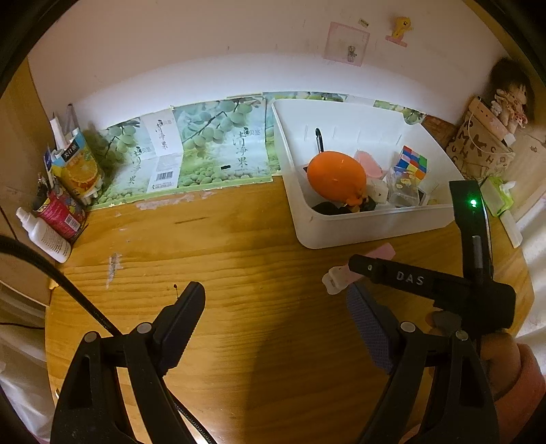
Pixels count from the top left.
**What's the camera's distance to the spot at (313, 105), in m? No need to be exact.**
The spot at (313, 105) has a depth from the camera of 0.31 m.

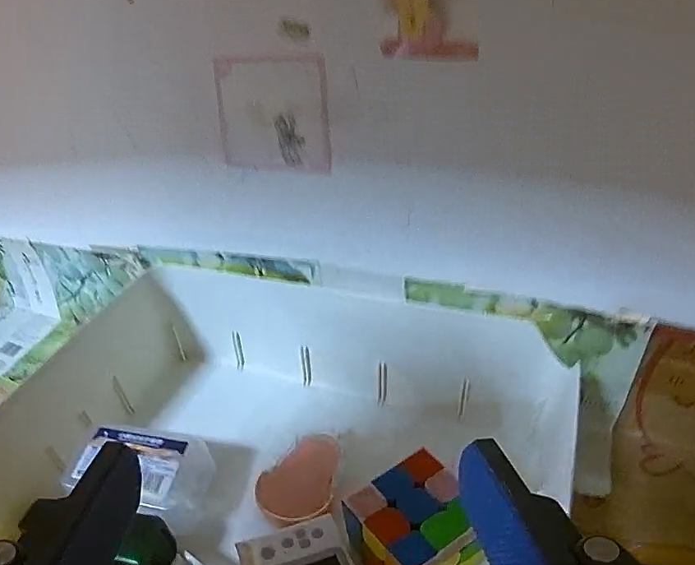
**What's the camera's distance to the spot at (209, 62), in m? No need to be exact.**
The spot at (209, 62) has a depth from the camera of 0.27 m.

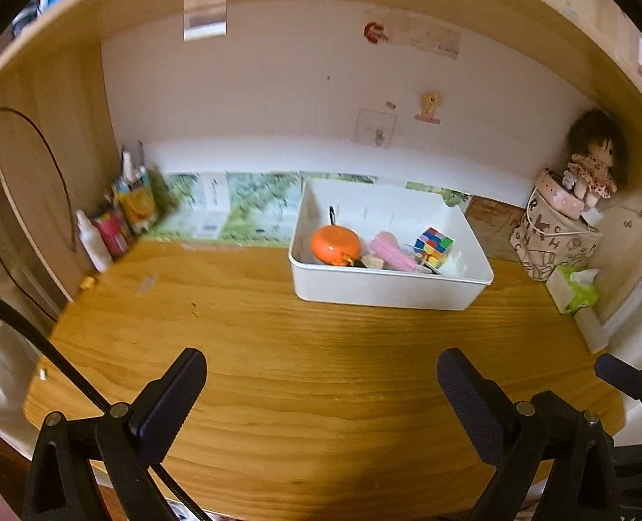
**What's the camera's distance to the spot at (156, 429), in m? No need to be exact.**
The spot at (156, 429) has a depth from the camera of 0.06 m.

